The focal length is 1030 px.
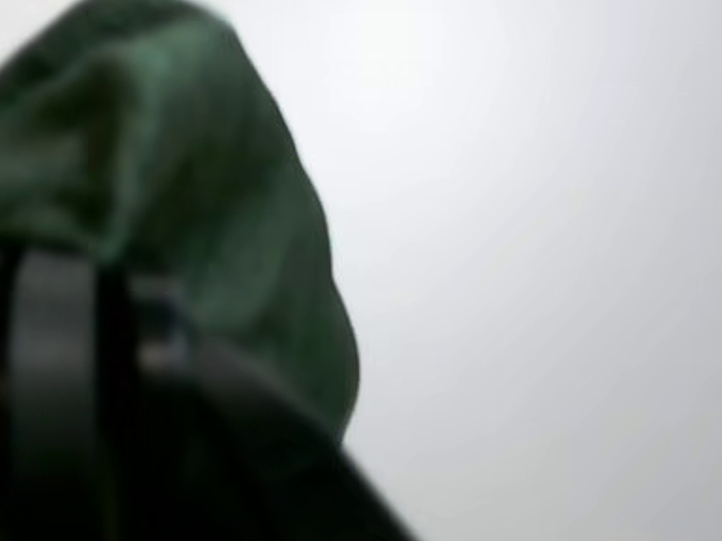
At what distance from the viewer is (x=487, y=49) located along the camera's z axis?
0.318 metres

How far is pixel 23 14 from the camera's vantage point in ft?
0.906

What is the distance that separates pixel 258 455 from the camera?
8.3cm

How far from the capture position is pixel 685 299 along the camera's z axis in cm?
31.5

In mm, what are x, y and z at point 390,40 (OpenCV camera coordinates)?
(6, -64, 309)

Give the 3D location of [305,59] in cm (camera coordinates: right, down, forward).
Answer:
(-1.7, -5.8, 29.9)

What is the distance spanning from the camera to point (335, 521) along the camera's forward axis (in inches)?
2.98

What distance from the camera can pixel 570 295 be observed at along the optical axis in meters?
0.302

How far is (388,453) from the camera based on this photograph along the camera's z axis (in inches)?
10.55

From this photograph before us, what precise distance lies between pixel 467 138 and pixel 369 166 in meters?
0.030

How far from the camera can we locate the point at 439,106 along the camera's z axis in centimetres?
30.7

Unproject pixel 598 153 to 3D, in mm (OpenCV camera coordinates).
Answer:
(63, -32, 320)

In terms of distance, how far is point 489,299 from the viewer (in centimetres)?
29.3
